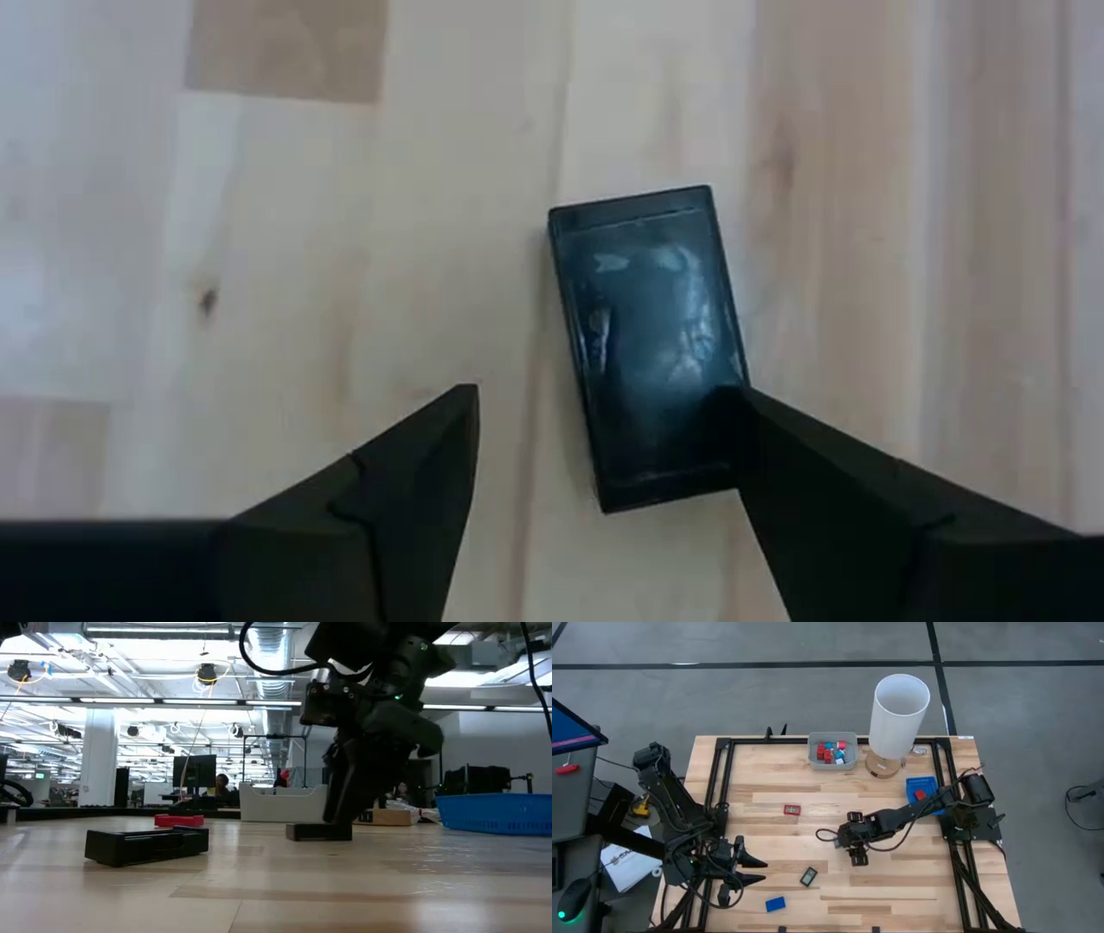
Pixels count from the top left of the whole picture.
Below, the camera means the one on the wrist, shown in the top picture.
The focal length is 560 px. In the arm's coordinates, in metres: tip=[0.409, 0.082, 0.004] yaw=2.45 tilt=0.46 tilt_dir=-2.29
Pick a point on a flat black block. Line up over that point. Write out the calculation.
Flat black block: at (653, 349)
Going straight down, the gripper lands at: (605, 409)
Offset right in the picture ~ 0.008 m
Offset up in the picture ~ 0.011 m
Picture right, in the arm's axes = (cos(yaw), sin(yaw)) = (cos(2.45), sin(2.45)) = (-0.770, 0.638)
Picture up, in the arm's axes = (-sin(yaw), cos(yaw)) = (-0.638, -0.770)
Move = offset right * picture right + offset up * picture up = 0.008 * (-0.770, 0.638) + 0.011 * (-0.638, -0.770) = (-0.013, -0.003) m
Target = tip + move = (0.409, 0.082) + (-0.013, -0.003) = (0.396, 0.079) m
Length of the move = sqrt((-0.013)**2 + (-0.003)**2) = 0.013 m
Lined up to begin with (within 0.02 m)? 0.013 < 0.02, so yes
